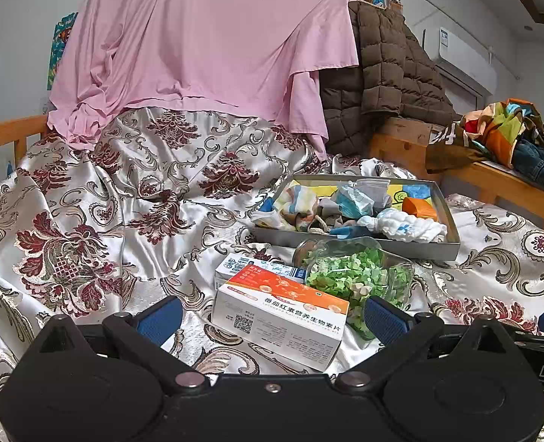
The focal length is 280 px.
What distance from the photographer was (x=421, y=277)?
0.379 m

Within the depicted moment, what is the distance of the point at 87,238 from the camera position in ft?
1.030

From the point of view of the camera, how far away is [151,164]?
0.636 meters

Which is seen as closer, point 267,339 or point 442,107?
point 267,339

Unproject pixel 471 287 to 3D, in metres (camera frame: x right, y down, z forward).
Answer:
(0.311, 0.101, 0.352)

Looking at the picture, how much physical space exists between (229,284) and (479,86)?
7.394 feet

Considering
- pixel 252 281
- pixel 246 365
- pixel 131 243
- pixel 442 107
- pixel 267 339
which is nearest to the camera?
pixel 246 365

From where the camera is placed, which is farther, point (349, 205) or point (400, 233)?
point (349, 205)

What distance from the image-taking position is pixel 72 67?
82.1 cm

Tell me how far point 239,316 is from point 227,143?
2.012 feet

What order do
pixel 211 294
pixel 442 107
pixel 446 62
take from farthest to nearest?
pixel 446 62
pixel 442 107
pixel 211 294

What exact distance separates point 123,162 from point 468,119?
87.1 cm

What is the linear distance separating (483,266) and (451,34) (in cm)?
170.4

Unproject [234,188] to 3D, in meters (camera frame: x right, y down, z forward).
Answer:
(-0.095, -0.083, 0.712)

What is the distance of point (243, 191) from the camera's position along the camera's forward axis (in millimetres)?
724

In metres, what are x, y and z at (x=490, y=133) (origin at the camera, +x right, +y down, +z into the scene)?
(0.534, -0.220, 0.514)

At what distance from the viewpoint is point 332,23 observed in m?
0.855

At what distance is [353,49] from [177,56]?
673mm

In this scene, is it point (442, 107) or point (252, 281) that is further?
point (442, 107)

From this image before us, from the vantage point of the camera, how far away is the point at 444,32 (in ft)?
3.981

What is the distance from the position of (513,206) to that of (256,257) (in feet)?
1.852

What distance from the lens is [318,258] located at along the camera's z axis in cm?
36.2

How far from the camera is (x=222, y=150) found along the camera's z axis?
722 mm
